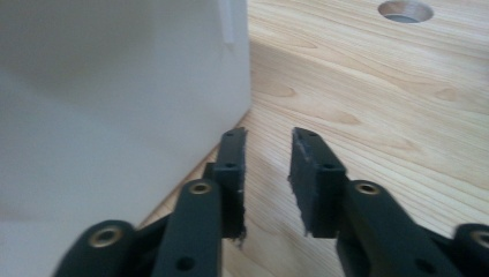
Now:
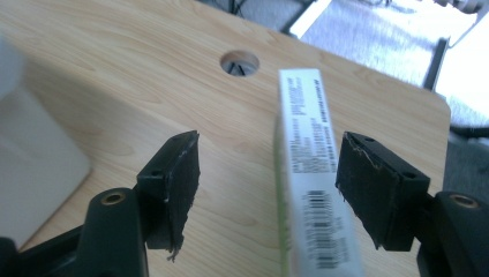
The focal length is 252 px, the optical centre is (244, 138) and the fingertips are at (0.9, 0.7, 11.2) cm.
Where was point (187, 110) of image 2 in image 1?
[352, 54]
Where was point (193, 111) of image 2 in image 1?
[360, 55]
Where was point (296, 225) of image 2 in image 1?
out of view
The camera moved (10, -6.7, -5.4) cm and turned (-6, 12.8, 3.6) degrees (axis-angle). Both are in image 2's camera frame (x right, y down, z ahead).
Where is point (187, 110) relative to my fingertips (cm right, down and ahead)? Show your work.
In image 1: (352, 54)
Lens distortion: small
With the camera's turn undone = (352, 54) rotated by (6, -12.8, -3.6) degrees = (287, 25)
Parallax in x = 287 - 187 = 100 px
Pixels from centre = 287 - 244 = 43 px
Depth = (focal length × move right - pixels from centre × move ahead) / parallax = (252 × 10 - 43 × (-5.4)) / 100 = (2520 - (-232.2)) / 100 = 2752.2 / 100 = 27.5 cm
Right of the camera = (x - centre x) × depth / focal length = (187 - 244) × 27.5 / 252 = -6.2 cm
Down from the camera = (y - centre y) × depth / focal length = (110 - 138) × 27.5 / 252 = -3.1 cm
From the fingertips = (right, down, depth) - fingertips = (-6.2, -3.1, 27.5) - (0.9, 0.7, 11.2) = (-7.1, -3.8, 16.3) cm
Would the fingertips close on that exact spot? no
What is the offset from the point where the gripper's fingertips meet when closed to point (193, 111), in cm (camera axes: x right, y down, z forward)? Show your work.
In image 1: (360, 55)
Lens distortion: small
With the camera's turn undone = (360, 55) rotated by (6, -12.8, -3.6) degrees = (294, 26)
Parallax in x = 294 - 193 = 101 px
Pixels from centre = 294 - 244 = 50 px
Depth = (focal length × move right - pixels from centre × move ahead) / parallax = (252 × 10 - 50 × (-5.4)) / 101 = (2520 - (-270)) / 101 = 2790 / 101 = 27.6 cm
Right of the camera = (x - centre x) × depth / focal length = (193 - 244) × 27.6 / 252 = -5.6 cm
Down from the camera = (y - centre y) × depth / focal length = (111 - 138) × 27.6 / 252 = -3.0 cm
From the fingertips = (right, down, depth) - fingertips = (-5.6, -3.0, 27.6) - (0.9, 0.7, 11.2) = (-6.5, -3.7, 16.4) cm
Would the fingertips close on that exact spot? no
